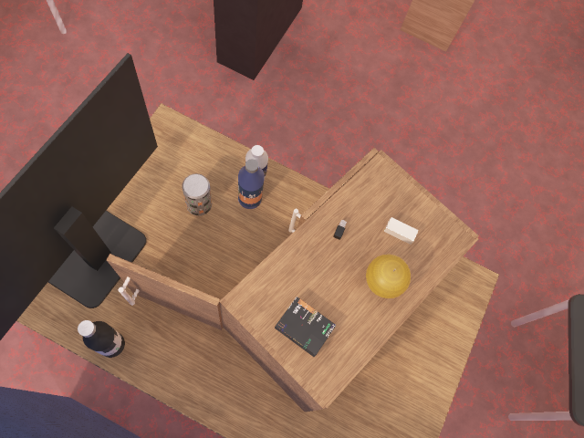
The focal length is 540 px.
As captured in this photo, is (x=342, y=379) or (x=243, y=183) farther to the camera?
(x=243, y=183)

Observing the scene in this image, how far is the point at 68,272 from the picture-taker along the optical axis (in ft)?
4.247

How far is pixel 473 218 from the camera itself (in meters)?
2.458

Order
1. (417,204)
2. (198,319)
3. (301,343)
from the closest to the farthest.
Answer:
1. (301,343)
2. (417,204)
3. (198,319)

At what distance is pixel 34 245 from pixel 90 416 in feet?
3.365

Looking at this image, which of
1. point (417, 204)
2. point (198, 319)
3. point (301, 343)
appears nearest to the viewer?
point (301, 343)

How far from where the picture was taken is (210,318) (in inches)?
47.03

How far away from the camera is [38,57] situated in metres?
2.542

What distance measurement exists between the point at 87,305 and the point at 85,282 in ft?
0.184

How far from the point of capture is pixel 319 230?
109.2cm

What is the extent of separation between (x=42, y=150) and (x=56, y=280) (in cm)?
49.5

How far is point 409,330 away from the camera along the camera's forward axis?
4.372 feet

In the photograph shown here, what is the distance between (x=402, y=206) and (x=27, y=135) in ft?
6.310

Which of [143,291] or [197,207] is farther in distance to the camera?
[197,207]

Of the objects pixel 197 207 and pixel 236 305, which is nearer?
pixel 236 305

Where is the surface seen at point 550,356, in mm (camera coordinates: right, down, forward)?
(1087, 577, 2264)

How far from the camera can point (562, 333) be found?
2.305 meters

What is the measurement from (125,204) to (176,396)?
19.42 inches

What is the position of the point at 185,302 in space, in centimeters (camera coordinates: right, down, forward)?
(-22.1, 17.4, 112.2)

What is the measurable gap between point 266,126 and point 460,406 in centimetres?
147.1

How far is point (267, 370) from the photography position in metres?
1.221

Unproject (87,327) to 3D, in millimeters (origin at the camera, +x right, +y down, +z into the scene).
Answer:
(-395, 209, 1041)

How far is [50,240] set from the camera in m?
1.072
